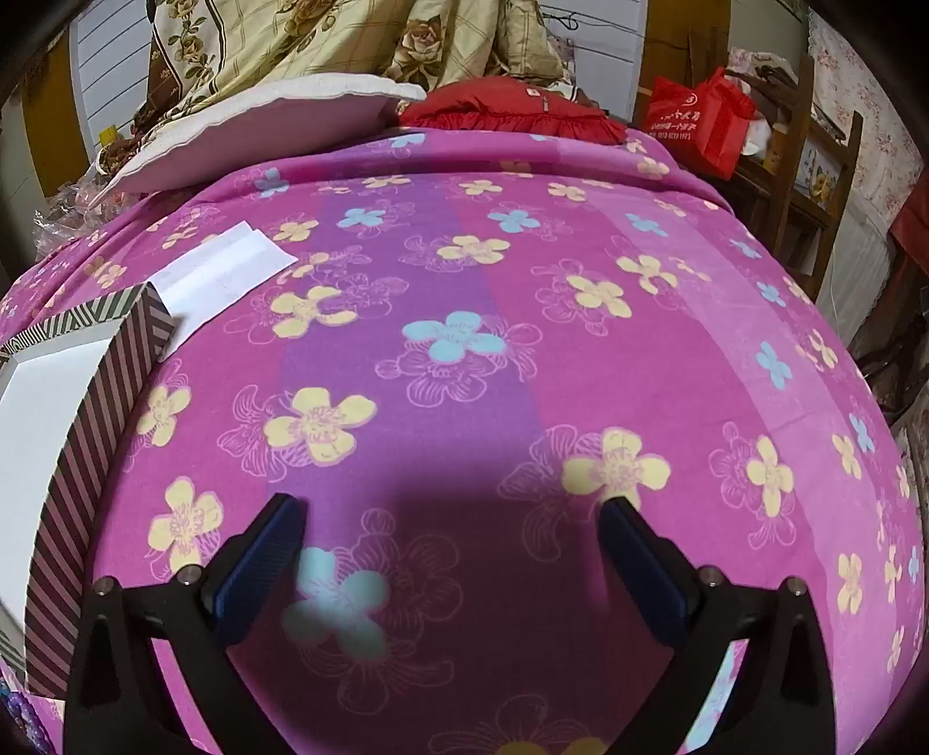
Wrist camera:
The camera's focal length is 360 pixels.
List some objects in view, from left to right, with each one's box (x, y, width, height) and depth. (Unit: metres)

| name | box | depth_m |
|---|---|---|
| white paper | [149, 222, 149, 139] | 0.194 |
| red ruffled pillow | [399, 76, 227, 69] | 0.361 |

